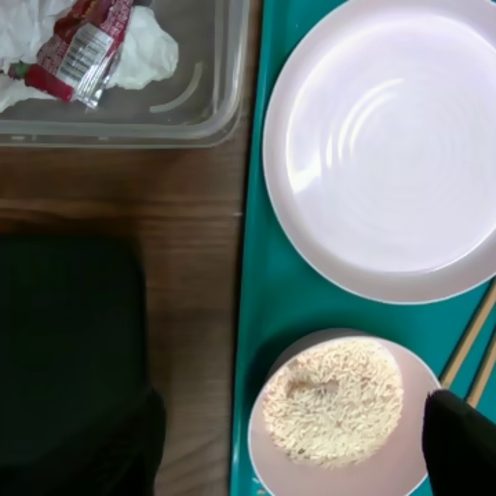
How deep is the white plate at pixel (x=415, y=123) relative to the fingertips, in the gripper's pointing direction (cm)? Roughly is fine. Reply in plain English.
In the gripper's forward direction, the gap from the tips to the white plate at pixel (x=415, y=123) measures 21 centimeters.
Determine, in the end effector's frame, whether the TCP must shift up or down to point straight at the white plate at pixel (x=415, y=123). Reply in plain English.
To aim directly at the white plate at pixel (x=415, y=123), the end effector must shift, in its own frame, up.
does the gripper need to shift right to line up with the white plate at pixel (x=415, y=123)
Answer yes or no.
yes
